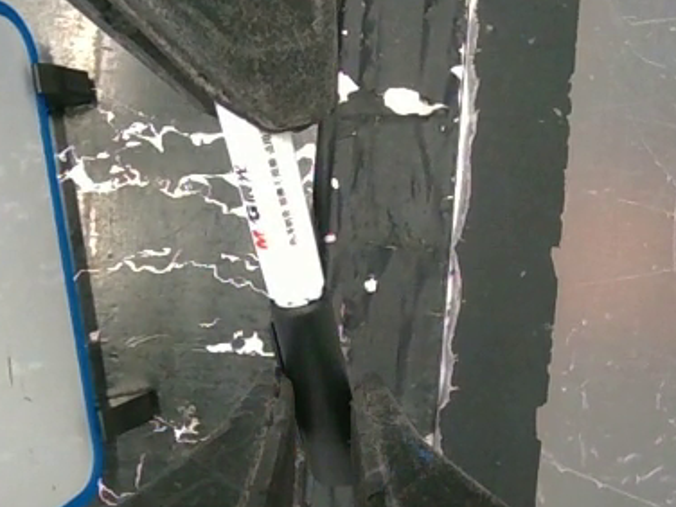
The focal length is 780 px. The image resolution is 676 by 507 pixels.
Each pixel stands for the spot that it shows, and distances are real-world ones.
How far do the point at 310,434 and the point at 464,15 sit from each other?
29.9cm

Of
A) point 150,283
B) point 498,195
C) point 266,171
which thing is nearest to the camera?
point 266,171

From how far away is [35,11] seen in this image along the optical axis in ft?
1.170

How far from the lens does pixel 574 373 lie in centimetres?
39.9

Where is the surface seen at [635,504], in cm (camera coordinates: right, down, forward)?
(15.8, 13.3, 40.6)

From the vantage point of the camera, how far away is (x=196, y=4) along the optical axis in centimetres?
10.1

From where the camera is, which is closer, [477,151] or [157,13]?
[157,13]

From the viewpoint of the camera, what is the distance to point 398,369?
0.386m

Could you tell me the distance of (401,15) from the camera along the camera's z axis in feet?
1.251

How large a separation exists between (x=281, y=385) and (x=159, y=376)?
0.833 feet

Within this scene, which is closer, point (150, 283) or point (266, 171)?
point (266, 171)

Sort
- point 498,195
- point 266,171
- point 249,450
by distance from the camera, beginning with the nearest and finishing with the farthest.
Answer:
point 249,450 < point 266,171 < point 498,195

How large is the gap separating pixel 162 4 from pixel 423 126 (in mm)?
295

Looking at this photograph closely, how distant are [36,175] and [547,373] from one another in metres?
0.261

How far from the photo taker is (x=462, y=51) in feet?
1.267

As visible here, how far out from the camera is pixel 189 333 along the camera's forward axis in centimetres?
36.9

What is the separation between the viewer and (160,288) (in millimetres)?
367

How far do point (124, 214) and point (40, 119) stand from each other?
0.057 m

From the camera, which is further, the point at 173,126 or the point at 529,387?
the point at 529,387

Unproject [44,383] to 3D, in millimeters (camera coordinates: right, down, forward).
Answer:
(-120, 53, 314)

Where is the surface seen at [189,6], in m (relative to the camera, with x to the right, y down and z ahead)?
(-0.019, -0.031, 0.100)

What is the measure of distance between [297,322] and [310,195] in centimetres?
25.1

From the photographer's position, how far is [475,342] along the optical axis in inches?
15.36
